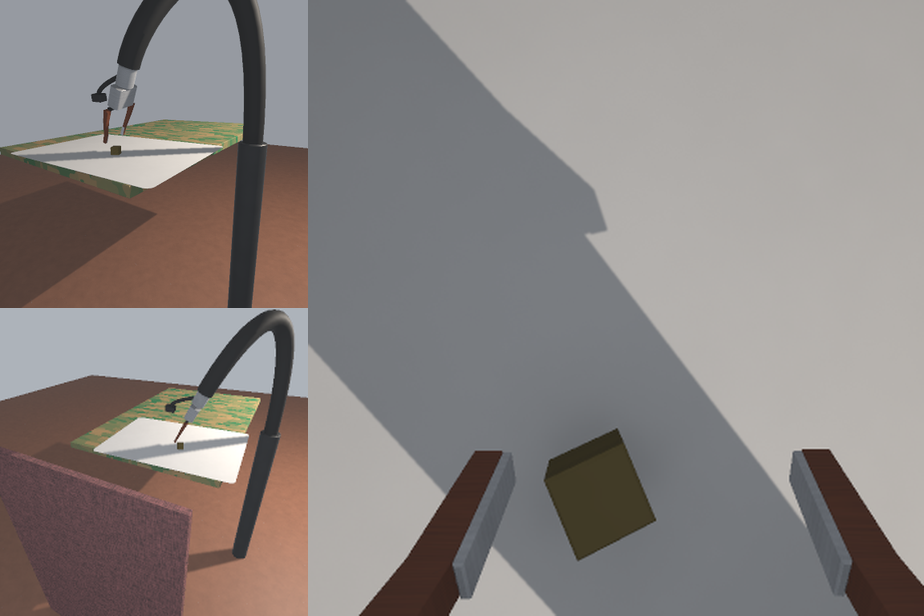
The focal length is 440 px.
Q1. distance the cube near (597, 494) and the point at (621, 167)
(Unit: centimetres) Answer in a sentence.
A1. The actual distance between the cube near (597, 494) and the point at (621, 167) is close to 11.5 centimeters.

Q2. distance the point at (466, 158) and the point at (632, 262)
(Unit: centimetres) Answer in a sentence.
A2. The actual distance between the point at (466, 158) and the point at (632, 262) is close to 7.0 centimeters.

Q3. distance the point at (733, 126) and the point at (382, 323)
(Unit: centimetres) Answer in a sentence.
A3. The actual distance between the point at (733, 126) and the point at (382, 323) is close to 14.9 centimeters.

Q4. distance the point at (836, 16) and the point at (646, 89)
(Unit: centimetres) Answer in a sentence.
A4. The actual distance between the point at (836, 16) and the point at (646, 89) is close to 9.1 centimeters.

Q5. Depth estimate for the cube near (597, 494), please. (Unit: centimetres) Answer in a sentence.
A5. From where the picture was taken, the cube near (597, 494) is about 13.5 centimeters away.

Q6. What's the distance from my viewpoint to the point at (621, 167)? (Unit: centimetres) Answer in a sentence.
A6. In this image, the depth of the point at (621, 167) is roughly 17.0 centimeters.

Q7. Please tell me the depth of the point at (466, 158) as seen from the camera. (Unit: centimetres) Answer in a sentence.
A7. From where the picture was taken, the point at (466, 158) is about 16.6 centimeters away.

